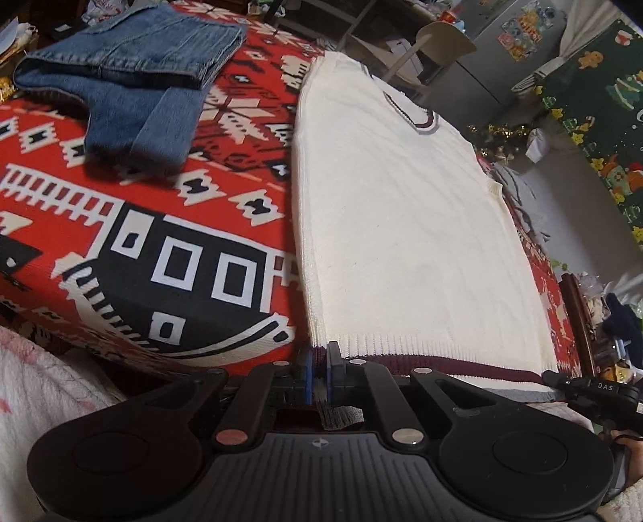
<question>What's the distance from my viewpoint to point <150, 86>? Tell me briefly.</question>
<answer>From where the picture was taken, point <150, 86> is about 16.0cm away.</answer>
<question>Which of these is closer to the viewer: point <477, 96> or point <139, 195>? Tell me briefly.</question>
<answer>Between point <139, 195> and point <477, 96>, the nearer to the camera turns out to be point <139, 195>.</answer>
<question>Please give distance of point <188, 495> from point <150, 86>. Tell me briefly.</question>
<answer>Point <188, 495> and point <150, 86> are 24.2cm apart.</answer>
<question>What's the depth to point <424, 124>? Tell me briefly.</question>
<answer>Point <424, 124> appears at a camera distance of 45.4cm.</answer>
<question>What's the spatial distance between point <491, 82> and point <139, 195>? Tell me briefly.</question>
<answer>The straight-line distance between point <491, 82> and point <139, 195> is 190.4cm.</answer>
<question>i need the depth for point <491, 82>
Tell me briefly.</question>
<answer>The distance from the camera to point <491, 82> is 124.7cm.</answer>
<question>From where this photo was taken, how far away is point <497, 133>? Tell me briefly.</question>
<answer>In this image, the depth of point <497, 133> is roughly 132.3cm.</answer>
